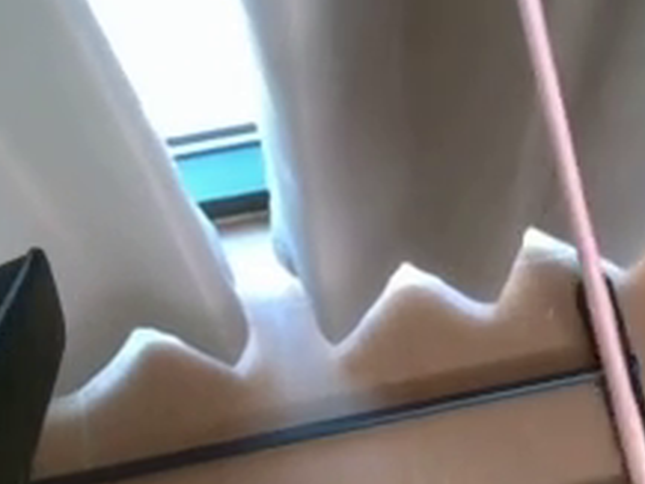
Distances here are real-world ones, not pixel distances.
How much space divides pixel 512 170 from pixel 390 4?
246 mm

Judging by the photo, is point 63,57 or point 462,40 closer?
point 63,57

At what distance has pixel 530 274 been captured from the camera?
1.225 meters

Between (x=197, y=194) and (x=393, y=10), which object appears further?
(x=197, y=194)

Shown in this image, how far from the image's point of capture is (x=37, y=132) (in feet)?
2.427

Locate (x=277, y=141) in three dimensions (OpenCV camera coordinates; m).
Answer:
(-0.032, -0.073, 0.727)

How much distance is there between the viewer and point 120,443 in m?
1.176

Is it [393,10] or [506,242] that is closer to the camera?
[393,10]

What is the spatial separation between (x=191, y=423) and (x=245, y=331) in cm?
13.8

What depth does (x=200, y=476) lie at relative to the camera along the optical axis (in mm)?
1155

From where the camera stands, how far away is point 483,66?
0.732 m

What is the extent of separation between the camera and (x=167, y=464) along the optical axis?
1154mm

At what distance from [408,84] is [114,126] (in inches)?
9.32

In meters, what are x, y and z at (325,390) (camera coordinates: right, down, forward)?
(0.004, 0.182, 1.185)

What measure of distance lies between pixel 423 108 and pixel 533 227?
1.419 feet

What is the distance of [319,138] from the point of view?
2.402ft

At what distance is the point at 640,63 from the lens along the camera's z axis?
81.6 cm

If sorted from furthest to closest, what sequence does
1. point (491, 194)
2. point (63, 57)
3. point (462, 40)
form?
point (491, 194), point (462, 40), point (63, 57)

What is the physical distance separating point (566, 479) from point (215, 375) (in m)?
0.441

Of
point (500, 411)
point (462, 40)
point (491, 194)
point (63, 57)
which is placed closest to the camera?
point (63, 57)

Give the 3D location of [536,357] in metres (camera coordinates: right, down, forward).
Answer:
(0.263, 0.142, 1.183)

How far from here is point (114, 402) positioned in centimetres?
119.7

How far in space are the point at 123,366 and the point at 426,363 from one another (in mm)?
376
